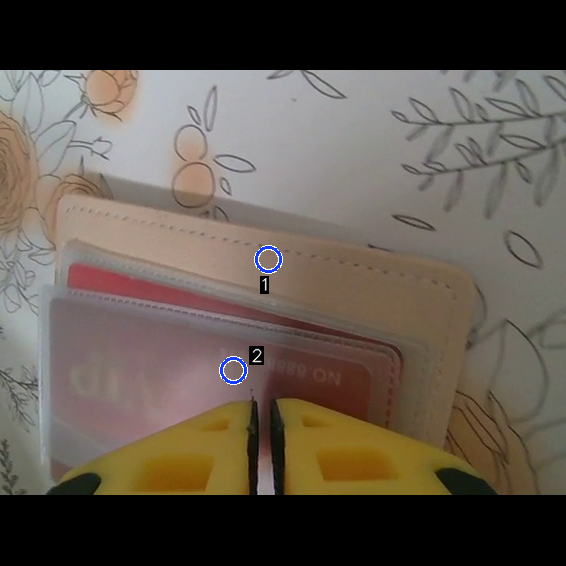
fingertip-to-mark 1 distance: 1.3 inches
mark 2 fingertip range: 0.5 inches
